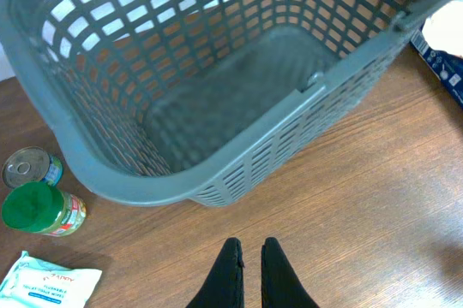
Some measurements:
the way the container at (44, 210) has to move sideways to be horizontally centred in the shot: right.
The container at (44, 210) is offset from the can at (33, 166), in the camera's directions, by 0.080m to the right, 0.057m down and 0.077m back.
